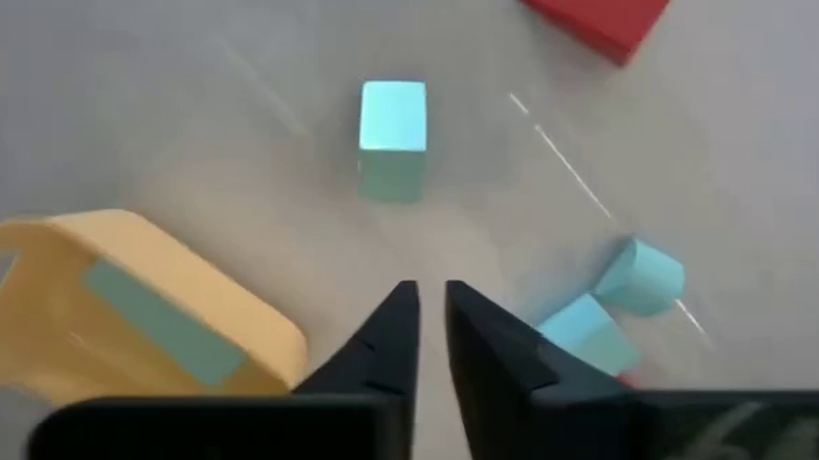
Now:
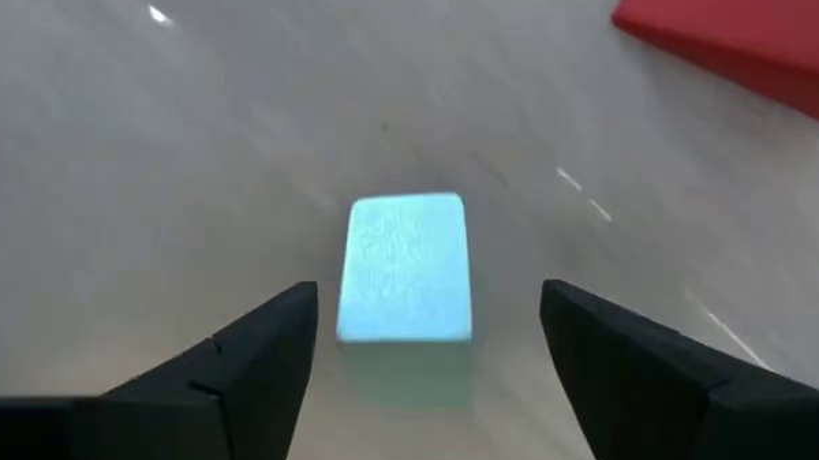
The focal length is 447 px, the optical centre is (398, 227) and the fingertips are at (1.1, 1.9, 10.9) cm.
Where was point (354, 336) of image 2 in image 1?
[367, 147]
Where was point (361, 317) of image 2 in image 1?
[370, 139]
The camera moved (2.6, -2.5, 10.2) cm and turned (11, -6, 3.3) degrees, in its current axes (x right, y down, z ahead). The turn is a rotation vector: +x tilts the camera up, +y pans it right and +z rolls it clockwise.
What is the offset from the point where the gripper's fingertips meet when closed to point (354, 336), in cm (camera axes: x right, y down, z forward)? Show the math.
Same point in image 1: (367, 147)
Lens distortion: small
Without the rotation = (367, 147) rotated by (-11, 6, -3.3) degrees = (412, 234)
Disparity in y = 234 - 336 = -102 px
Pixels from centre = 234 - 227 = 7 px
Depth = (focal length * move down - pixels from centre * move ahead) / disparity = (447 * (-2.5) - 7 * 10.2) / (-102) = (-1117.5 - 71.4) / (-102) = -1188.9 / (-102) = 11.7 cm
Right of the camera = (x - centre x) * depth / focal length = (354 - 398) * 11.7 / 447 = -1.2 cm
Down from the camera = (y - centre y) * depth / focal length = (336 - 227) * 11.7 / 447 = 2.9 cm
From the fingertips = (right, down, depth) - fingertips = (-1.2, 2.9, 11.7) - (1.1, 1.9, 10.9) = (-2.3, 1.0, 0.8) cm
Would the fingertips close on that exact spot? maybe
